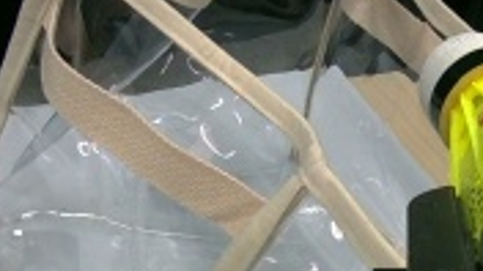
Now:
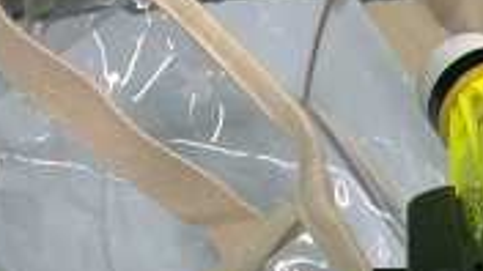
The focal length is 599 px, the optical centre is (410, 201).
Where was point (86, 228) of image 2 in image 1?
[110, 270]
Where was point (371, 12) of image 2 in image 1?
[356, 84]
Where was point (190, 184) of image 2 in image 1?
[211, 184]
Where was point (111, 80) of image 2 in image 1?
hidden
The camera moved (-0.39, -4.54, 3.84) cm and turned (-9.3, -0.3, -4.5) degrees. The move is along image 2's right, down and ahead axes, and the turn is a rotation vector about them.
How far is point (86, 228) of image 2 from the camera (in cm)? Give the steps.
In image 1: (110, 270)
Lens distortion: small
With the camera's turn undone = (110, 270) rotated by (9.3, 0.3, 4.5) degrees = (114, 149)
Shift in y = 149 - 228 = -79 px
Pixels from centre = 149 - 201 = -52 px
Depth = (focal length * move down - pixels from centre * move ahead) / shift = (599 * (-4.54) - (-52) * 3.84) / (-79) = (-2719.46 - (-199.68)) / (-79) = -2519.78 / (-79) = 31.9 cm
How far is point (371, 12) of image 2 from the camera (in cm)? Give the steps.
In image 1: (356, 84)
Lens distortion: small
With the camera's turn undone = (356, 84) rotated by (9.3, 0.3, 4.5) degrees = (370, -25)
Shift in y = -25 - 12 = -37 px
Pixels from centre = -25 - 201 = -226 px
Depth = (focal length * move down - pixels from centre * move ahead) / shift = (599 * (-4.54) - (-226) * 3.84) / (-37) = (-2719.46 - (-867.84)) / (-37) = -1851.62 / (-37) = 50.0 cm
